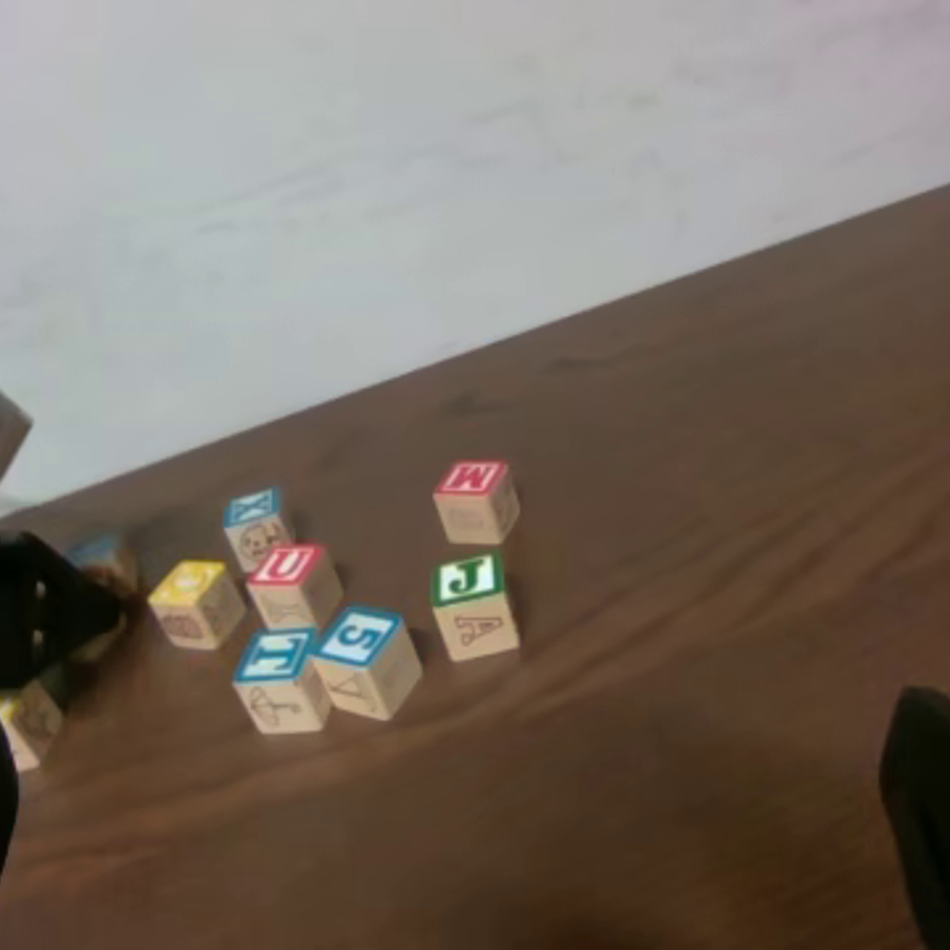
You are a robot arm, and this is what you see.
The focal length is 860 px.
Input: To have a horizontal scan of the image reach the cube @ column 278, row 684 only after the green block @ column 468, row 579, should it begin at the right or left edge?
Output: right
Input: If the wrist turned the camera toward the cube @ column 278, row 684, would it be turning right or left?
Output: left
